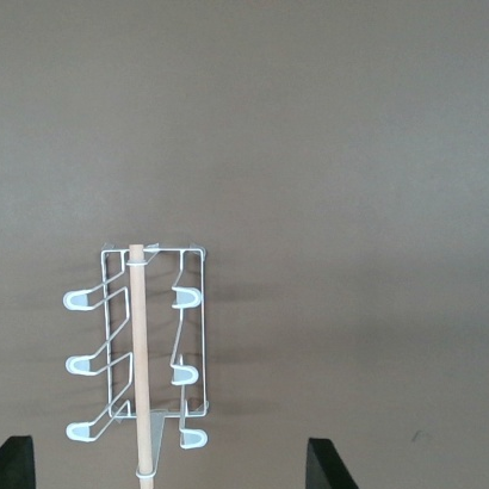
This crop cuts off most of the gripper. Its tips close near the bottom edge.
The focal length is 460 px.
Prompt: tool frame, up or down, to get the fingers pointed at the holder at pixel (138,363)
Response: down

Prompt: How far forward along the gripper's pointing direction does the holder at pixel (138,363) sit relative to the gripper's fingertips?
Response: around 281mm

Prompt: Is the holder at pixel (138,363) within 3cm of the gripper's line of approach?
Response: no

